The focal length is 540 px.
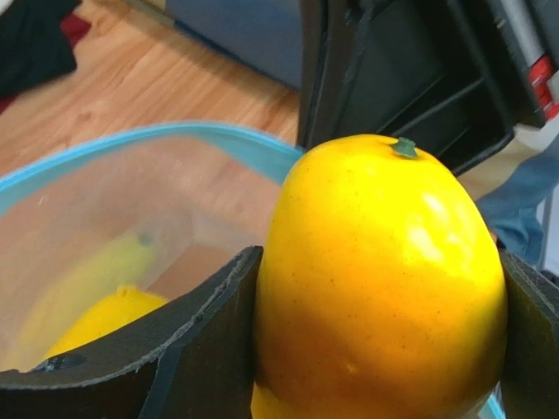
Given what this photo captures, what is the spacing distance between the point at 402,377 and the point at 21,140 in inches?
15.33

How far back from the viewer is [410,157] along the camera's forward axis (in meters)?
0.12

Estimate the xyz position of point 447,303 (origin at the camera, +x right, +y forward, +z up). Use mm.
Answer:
(34, 105, -19)

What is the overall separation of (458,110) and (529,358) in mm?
87

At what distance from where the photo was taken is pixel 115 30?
0.52m

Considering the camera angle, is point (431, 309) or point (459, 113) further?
point (459, 113)

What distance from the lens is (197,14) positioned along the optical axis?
1.617 ft

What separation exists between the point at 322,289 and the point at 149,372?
4.2 centimetres

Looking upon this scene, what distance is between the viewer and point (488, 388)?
11.7 centimetres

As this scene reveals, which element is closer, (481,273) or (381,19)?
(481,273)

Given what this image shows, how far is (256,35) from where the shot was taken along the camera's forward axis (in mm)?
483

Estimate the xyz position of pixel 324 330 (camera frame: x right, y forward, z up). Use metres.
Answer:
(0.010, 0.113, -0.025)

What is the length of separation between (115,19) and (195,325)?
1.596 ft

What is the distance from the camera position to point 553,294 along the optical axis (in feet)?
0.35

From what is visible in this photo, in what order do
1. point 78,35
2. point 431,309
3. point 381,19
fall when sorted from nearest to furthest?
point 431,309 < point 381,19 < point 78,35

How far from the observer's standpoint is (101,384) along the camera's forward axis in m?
0.07

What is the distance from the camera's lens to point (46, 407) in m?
0.06

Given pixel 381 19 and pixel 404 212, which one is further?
pixel 381 19

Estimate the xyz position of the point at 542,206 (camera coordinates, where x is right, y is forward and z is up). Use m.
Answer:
(0.298, 0.567, 0.003)

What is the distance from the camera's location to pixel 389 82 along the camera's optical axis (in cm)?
15.8

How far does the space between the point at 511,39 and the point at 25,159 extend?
0.37 m

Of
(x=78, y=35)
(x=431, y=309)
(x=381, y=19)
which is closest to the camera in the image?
(x=431, y=309)

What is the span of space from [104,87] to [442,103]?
378 millimetres
